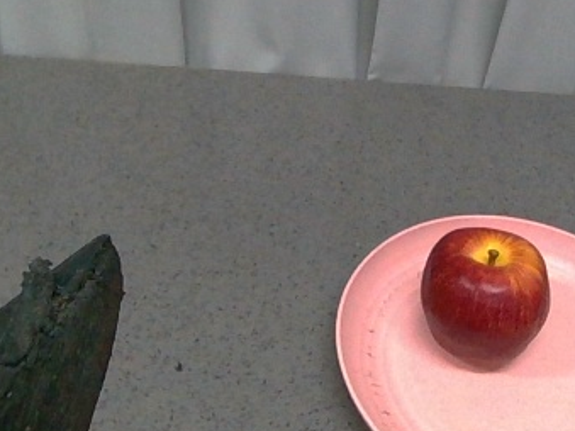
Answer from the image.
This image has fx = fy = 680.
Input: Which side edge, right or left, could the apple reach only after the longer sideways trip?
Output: Left
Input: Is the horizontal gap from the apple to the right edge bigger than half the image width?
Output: No
